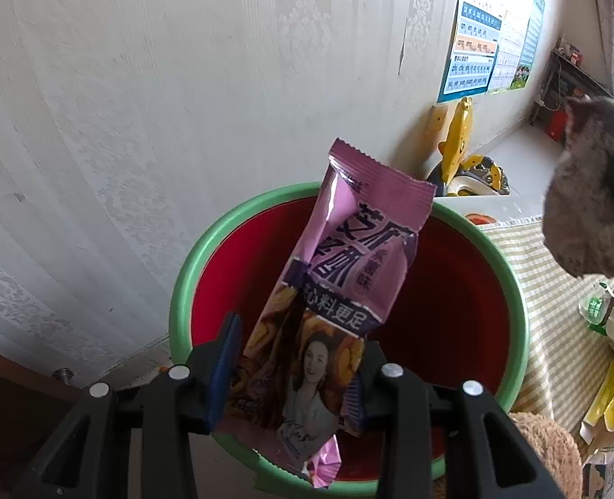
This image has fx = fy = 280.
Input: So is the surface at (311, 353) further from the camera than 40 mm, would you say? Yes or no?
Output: Yes.
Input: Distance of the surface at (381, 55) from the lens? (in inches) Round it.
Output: 14
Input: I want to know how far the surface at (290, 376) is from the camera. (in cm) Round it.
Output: 9
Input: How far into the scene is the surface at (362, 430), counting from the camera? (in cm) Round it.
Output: 6
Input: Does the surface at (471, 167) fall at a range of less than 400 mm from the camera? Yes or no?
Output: No.
